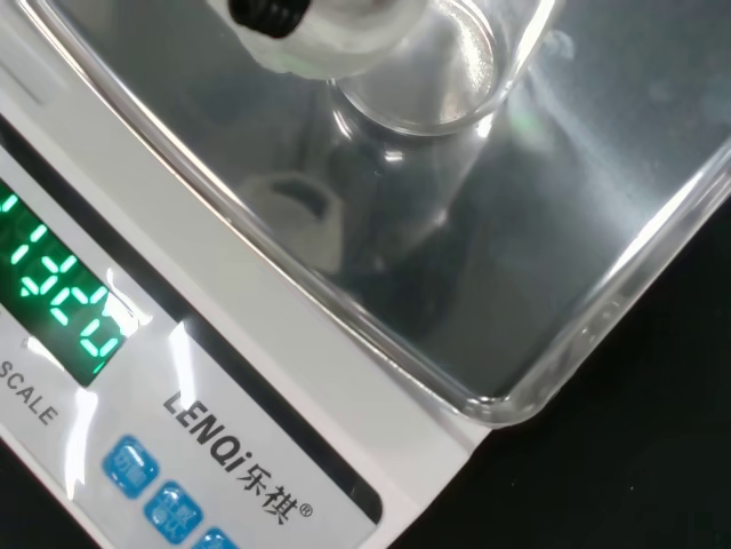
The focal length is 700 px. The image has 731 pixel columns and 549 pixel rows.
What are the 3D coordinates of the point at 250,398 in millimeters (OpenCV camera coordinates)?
(-29, 30, 171)

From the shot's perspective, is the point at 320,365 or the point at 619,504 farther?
the point at 619,504

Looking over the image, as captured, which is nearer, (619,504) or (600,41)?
(600,41)

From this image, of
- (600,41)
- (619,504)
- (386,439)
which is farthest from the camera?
(619,504)

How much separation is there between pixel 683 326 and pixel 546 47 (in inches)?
4.62

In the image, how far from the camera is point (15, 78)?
18.1cm

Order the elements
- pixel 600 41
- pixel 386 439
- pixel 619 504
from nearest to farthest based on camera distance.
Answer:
pixel 386 439 < pixel 600 41 < pixel 619 504

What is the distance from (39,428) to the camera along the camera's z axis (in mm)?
185

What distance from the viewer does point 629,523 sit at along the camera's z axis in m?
0.229

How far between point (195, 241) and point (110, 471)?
0.064 m

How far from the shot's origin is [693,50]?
0.615ft

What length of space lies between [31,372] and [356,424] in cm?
8.8

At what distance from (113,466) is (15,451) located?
0.030 metres

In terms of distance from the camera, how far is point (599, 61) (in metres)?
0.185

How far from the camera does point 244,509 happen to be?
0.566 ft

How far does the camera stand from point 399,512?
0.164 m

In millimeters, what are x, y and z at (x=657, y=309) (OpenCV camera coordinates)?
(101, 12, 247)

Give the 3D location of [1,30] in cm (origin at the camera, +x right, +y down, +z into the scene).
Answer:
(-9.6, -6.4, 18.4)

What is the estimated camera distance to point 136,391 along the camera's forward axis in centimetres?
17.8

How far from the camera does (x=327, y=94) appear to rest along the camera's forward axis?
0.177m

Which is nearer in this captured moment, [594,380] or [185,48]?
[185,48]

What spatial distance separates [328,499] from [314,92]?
10.0 centimetres

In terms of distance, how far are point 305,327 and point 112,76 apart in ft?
0.242
